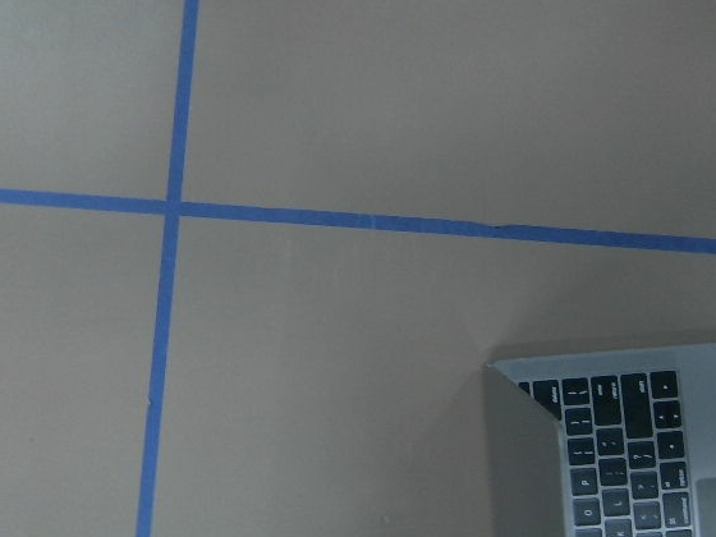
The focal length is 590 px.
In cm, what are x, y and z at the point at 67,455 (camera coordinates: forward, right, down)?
(39.0, -19.3, 12.5)

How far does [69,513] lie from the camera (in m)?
0.39

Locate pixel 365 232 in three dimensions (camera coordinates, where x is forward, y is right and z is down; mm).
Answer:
(396, 5, -24)

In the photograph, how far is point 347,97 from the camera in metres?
0.40

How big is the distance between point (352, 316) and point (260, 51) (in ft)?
0.62

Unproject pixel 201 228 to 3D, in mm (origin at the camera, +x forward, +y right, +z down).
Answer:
(399, -105, -27)

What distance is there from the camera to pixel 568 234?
0.39 meters

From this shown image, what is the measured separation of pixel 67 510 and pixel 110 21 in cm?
33.3

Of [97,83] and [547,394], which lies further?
[97,83]

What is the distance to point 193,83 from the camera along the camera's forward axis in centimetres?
40.7

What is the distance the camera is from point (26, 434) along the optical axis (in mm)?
392

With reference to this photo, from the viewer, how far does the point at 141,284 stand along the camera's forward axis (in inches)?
15.65

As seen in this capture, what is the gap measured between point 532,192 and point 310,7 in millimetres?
196

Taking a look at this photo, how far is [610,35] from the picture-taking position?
15.75 inches

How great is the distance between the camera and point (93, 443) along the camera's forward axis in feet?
1.28

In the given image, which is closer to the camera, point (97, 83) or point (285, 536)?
point (285, 536)

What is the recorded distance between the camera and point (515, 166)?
396 mm

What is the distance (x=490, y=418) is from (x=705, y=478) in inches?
5.58

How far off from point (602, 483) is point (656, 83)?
0.27 meters

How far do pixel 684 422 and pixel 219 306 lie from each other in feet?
1.02
